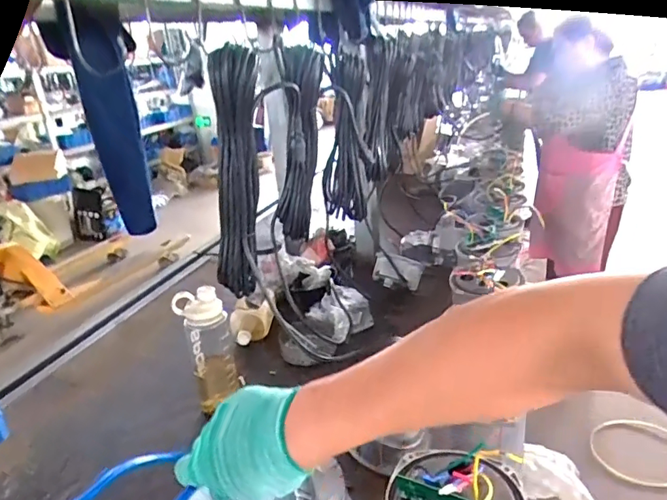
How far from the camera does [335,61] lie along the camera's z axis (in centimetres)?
109.4

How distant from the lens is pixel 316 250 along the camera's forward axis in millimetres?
1698

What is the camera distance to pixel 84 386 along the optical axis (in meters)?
1.21

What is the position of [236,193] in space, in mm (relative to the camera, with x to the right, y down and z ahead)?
(-142, -83, 735)

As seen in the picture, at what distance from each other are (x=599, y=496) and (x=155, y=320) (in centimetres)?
150.6

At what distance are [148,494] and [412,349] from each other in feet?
1.99

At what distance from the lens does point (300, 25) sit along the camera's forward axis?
1242 millimetres

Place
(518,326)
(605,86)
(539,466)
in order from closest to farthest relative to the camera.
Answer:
(518,326) < (539,466) < (605,86)

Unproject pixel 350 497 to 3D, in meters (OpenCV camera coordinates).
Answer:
(0.026, 0.385, 0.782)

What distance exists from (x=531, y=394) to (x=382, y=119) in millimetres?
1202

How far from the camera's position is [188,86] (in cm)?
120.1

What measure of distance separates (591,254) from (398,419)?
202.9cm

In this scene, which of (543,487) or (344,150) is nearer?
(344,150)

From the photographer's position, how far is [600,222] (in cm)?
203.5

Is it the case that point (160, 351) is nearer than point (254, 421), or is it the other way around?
point (254, 421)

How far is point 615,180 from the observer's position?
1894 millimetres

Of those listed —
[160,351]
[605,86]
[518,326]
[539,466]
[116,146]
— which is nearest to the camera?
[518,326]

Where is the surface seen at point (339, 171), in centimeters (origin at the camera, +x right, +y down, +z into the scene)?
(1.3, -18.5, 119.4)

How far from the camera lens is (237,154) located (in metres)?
0.70

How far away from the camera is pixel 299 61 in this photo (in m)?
0.87

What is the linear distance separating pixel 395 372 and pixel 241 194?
409 millimetres

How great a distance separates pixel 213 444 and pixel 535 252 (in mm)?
1952

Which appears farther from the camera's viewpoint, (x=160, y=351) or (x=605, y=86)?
(x=605, y=86)
